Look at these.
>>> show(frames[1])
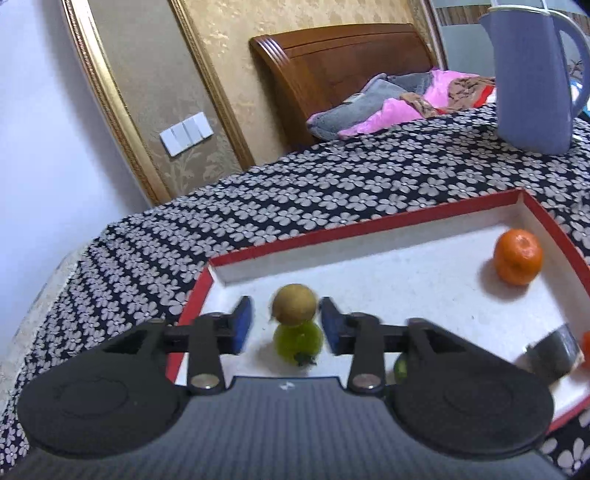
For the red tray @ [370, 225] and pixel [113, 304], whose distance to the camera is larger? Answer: pixel [113, 304]
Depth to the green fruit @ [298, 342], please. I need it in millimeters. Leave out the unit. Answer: 169
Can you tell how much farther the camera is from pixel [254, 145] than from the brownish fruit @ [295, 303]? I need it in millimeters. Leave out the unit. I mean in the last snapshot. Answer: 907
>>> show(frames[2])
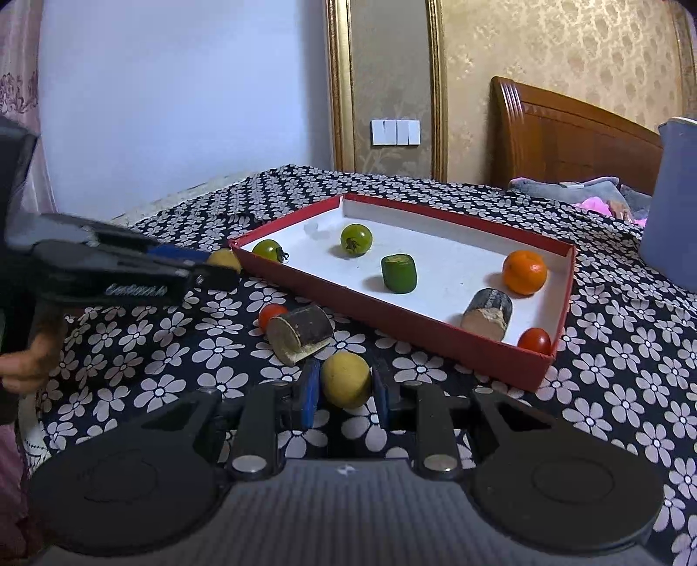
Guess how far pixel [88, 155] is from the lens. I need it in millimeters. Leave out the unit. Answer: 834
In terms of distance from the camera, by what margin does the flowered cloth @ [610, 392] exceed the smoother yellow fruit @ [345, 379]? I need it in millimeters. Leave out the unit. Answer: 31
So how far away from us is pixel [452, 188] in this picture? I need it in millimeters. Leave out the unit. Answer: 631
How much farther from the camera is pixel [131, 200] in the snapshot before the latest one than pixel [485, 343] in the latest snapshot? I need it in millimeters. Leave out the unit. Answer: 654
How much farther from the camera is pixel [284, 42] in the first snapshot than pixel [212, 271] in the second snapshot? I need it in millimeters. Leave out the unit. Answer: 763
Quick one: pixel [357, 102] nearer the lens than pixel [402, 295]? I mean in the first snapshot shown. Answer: no
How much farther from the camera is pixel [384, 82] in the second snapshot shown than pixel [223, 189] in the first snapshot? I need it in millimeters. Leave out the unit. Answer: 414
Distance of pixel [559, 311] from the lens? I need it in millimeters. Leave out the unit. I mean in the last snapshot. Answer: 226
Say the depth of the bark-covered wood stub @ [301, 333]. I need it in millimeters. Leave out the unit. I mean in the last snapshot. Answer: 205
